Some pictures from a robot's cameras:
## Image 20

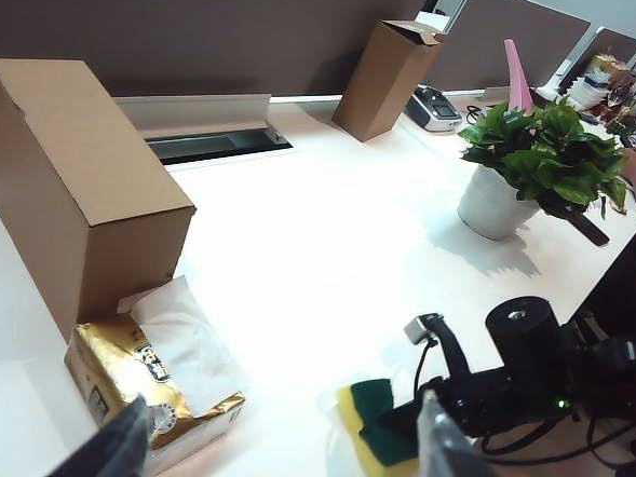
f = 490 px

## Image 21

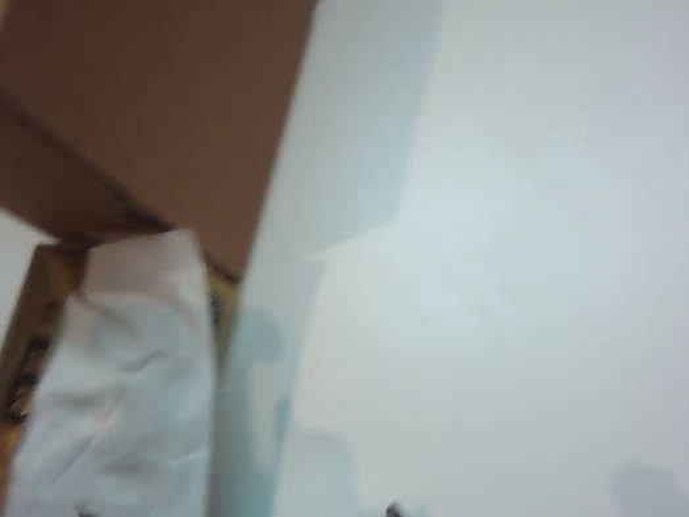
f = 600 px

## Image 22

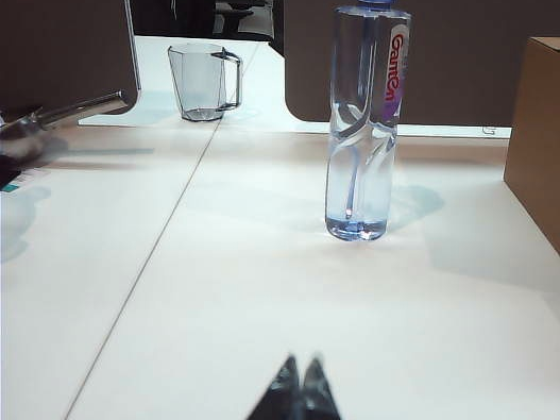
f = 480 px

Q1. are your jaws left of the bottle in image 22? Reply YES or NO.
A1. YES

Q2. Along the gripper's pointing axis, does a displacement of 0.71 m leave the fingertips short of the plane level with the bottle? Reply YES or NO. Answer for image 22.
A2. NO

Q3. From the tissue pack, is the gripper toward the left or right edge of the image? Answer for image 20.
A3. Right

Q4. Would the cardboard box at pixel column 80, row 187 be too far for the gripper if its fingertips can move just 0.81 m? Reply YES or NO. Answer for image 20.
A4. NO

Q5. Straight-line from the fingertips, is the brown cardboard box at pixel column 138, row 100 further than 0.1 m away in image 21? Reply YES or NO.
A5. YES

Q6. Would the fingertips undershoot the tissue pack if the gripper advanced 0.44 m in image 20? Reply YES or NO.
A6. NO

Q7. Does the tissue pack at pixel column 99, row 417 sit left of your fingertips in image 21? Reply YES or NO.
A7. YES

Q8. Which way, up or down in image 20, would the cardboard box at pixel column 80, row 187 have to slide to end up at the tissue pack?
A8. Down

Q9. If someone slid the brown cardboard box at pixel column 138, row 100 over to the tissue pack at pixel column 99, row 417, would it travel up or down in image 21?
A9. Down

